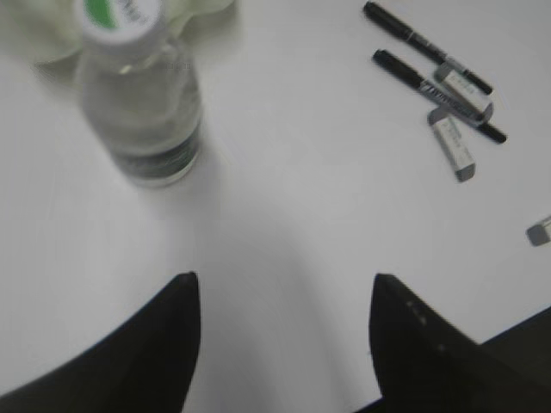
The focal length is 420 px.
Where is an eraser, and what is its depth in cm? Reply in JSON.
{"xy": [448, 135], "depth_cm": 35.6}
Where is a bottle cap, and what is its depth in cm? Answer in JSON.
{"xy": [125, 30], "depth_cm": 15.2}
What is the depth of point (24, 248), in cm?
28.6
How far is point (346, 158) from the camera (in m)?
0.344
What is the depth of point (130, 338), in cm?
8.3
